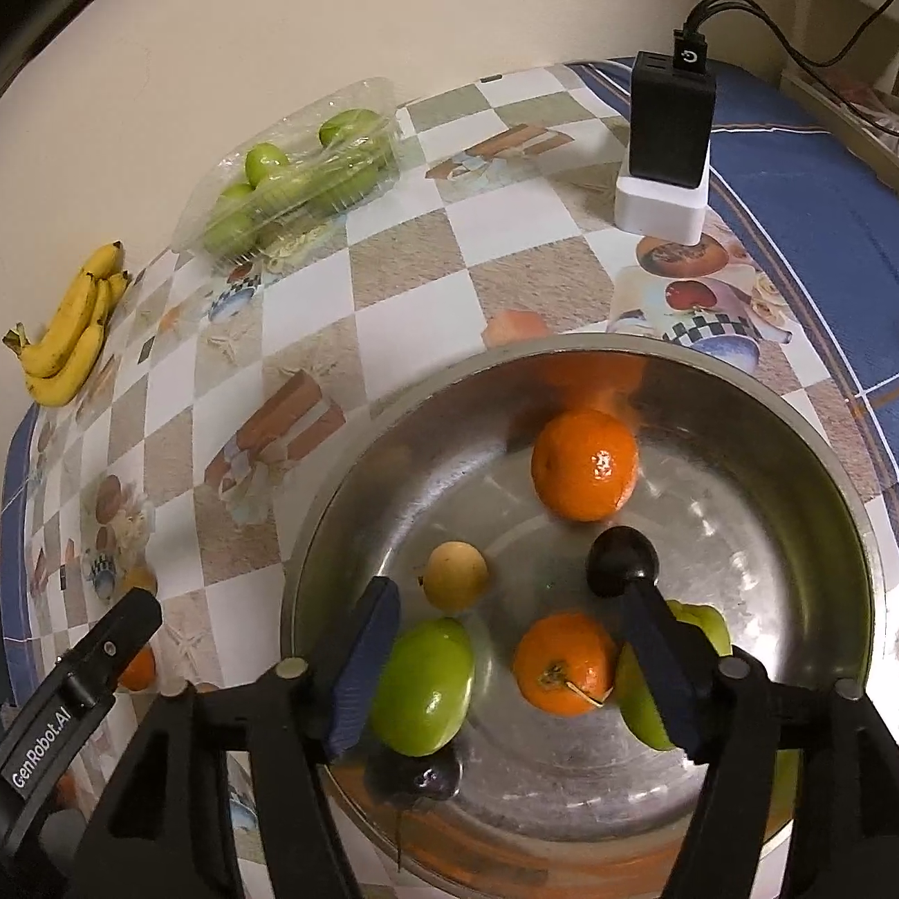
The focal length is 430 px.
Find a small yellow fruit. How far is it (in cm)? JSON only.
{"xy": [456, 575], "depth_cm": 15.3}
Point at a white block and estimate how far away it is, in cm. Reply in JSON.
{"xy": [660, 211], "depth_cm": 17.7}
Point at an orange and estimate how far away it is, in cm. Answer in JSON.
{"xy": [565, 663], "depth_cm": 12.7}
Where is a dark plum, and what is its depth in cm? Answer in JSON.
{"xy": [622, 560], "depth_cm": 14.2}
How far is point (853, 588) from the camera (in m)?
0.118
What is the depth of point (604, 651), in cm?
13.0
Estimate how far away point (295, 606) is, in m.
0.147
